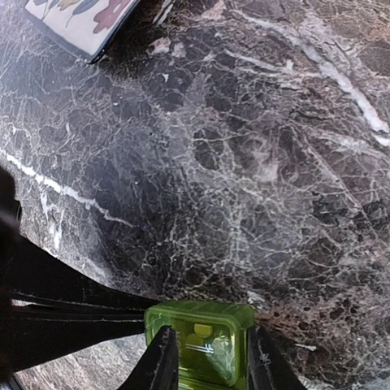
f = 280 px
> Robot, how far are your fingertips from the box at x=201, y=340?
9 mm
